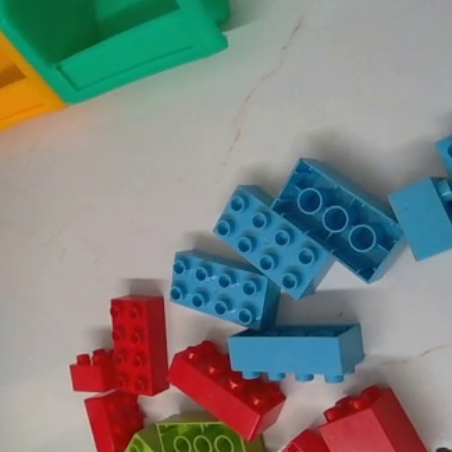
Q1. From the camera's point of view, which is nearer: the red lego @ [238, 401] or the green container @ [103, 14]?
A. the red lego
B. the green container
A1. A.

Q2. What does the light-blue brick @ [214, 285] measure across?
A. 68 mm
B. 33 mm
A2. B.

Q3. How long do you think the light-blue brick @ [214, 285] is?
A. 98 mm
B. 148 mm
C. 65 mm
A3. C.

